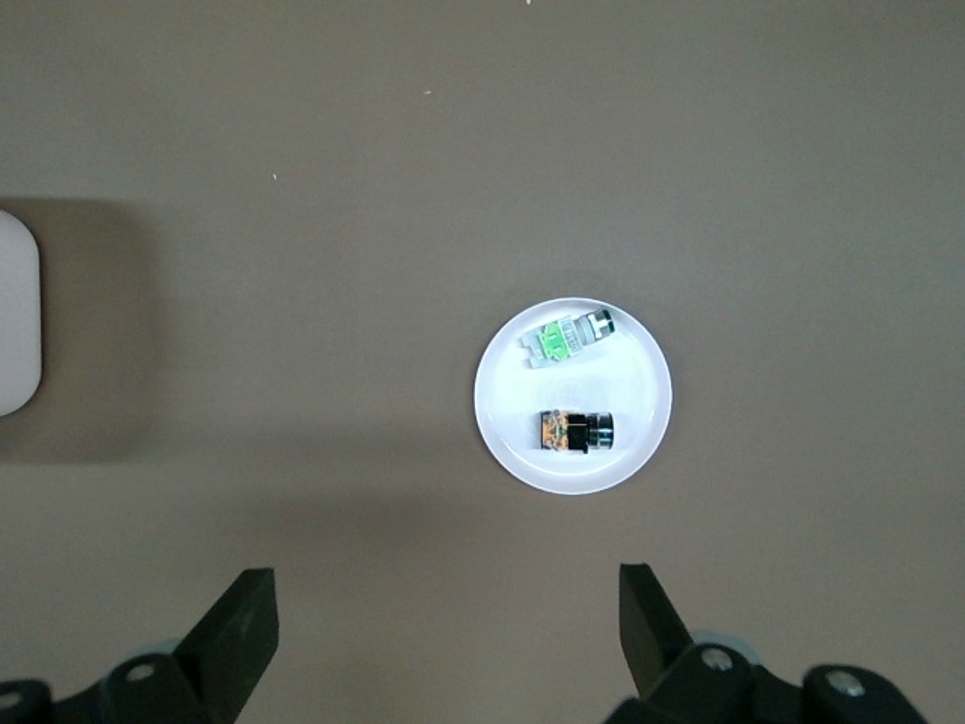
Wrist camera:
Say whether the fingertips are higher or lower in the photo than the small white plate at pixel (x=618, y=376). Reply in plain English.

In the photo, the fingertips appear lower than the small white plate at pixel (x=618, y=376).

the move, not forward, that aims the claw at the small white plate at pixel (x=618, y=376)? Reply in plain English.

Shift it 141mm right and 3mm up.

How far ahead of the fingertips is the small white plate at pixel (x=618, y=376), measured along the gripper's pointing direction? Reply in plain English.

394mm from the fingertips.

